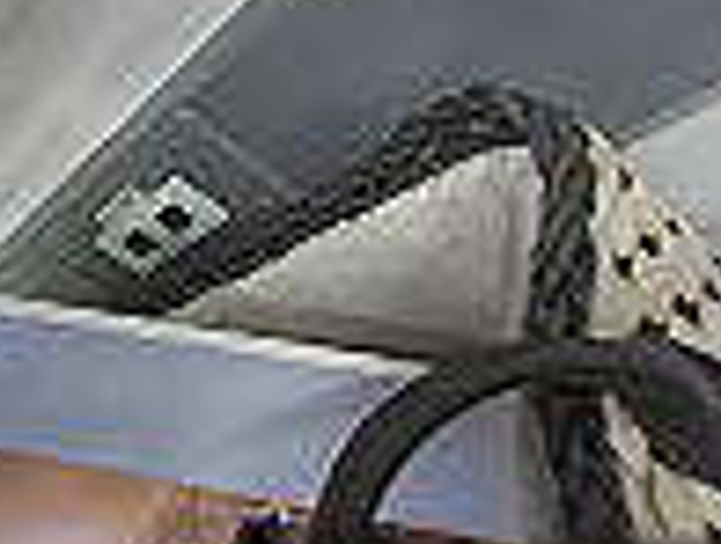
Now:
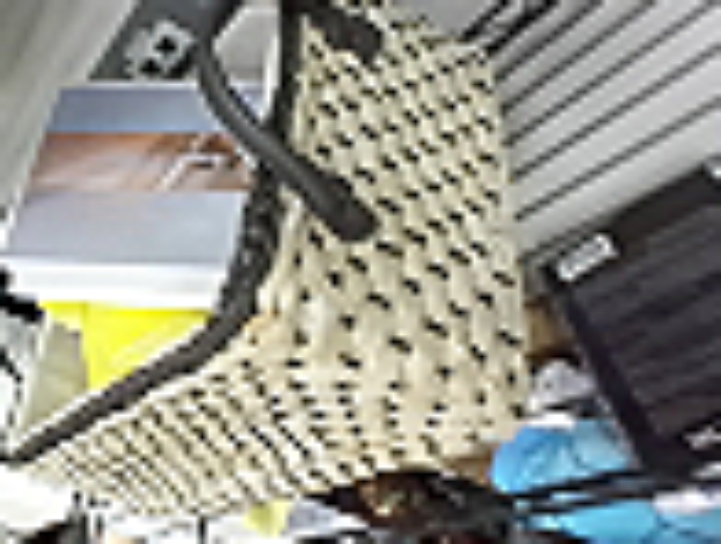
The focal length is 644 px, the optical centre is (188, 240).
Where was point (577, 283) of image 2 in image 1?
out of view
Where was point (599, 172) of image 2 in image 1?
out of view
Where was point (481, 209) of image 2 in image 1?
out of view
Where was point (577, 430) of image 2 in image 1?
out of view
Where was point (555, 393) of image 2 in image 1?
out of view
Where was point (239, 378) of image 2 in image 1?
out of view
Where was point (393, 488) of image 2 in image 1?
out of view
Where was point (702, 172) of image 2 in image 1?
out of view
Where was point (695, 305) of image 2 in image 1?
out of view
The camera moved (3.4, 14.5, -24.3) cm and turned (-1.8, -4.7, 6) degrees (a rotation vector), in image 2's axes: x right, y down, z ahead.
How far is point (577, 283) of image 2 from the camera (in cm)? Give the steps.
In image 1: out of view, so can't triangulate
Depth by eye ≈ 59.0 cm
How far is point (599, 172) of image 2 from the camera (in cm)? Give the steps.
In image 1: out of view, so can't triangulate
Depth by eye ≈ 57.5 cm
